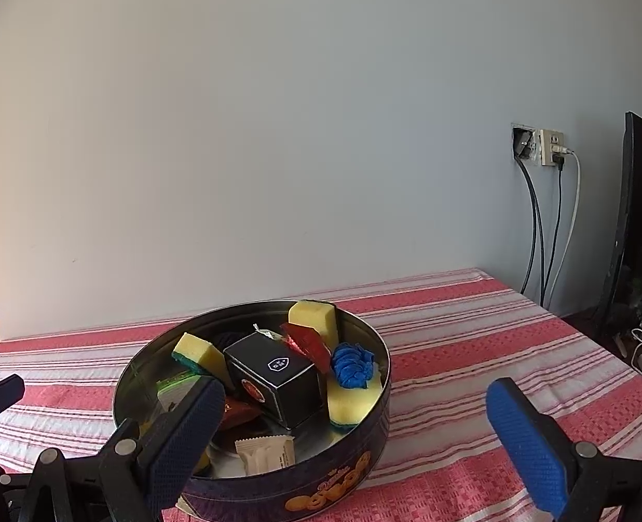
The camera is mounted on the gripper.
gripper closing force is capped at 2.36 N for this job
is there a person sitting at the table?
no, nobody is in view.
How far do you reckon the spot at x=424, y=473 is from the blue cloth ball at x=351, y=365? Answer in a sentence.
As the crow flies, the spot at x=424, y=473 to the blue cloth ball at x=351, y=365 is 4.6 inches.
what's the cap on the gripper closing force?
2.36 N
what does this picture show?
a round tin full of sponges, wrappers and other small items sits on a red and white striped tablecloth, with black and blue gripper fingers in view.
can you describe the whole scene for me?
a dark round tin holding yellow sponges, a black box, a blue bundle and some small packets stands on a table with a red and white striped cloth. behind it is a plain pale wall with an outlet and several cables plugged in on the right. gripper parts with blue pads show at the lower left and right.
